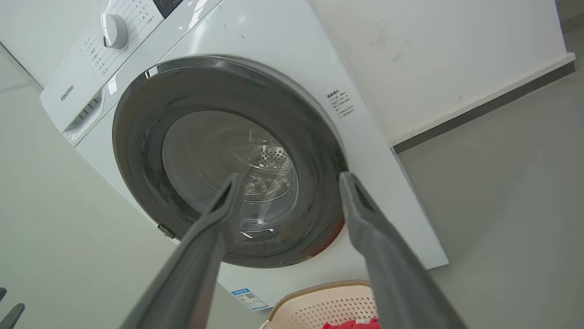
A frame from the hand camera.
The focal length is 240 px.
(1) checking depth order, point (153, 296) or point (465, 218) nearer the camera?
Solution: It's point (153, 296).
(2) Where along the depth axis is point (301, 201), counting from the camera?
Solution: Maybe 19.2 inches.
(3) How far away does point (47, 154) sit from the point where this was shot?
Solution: Estimated at 40.2 inches.
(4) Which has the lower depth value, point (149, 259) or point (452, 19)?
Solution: That would be point (452, 19).
